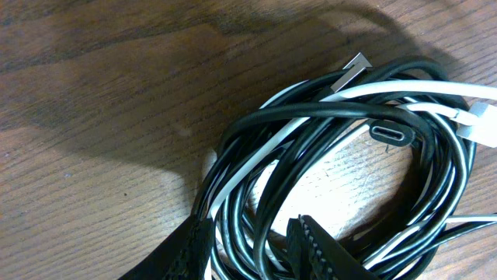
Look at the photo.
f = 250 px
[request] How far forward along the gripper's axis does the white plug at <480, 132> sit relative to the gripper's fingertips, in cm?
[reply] 1.2 cm.
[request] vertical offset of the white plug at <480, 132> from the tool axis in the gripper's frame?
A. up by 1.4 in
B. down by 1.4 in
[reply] A.
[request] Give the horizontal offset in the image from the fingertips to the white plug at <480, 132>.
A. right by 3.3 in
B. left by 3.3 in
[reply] A.
